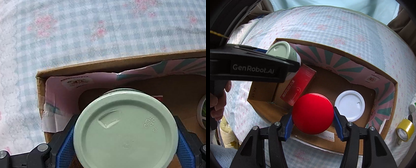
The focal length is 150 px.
[request] What's the distance to the surface at column 104, row 22 from the camera position (cm)? Leave out the unit.
[reply] 22.0
[request] What's the distance to the surface at column 177, row 67 from the camera position (cm)? Leave out the unit.
[reply] 15.7
[request] What's the distance to the jar at column 125, row 139 from the camera position (cm)? Leave out the unit.
[reply] 9.1
[request] What's the distance to the checked bedspread at column 76, row 1 from the camera position (cm)? Leave out the unit.
[reply] 22.5
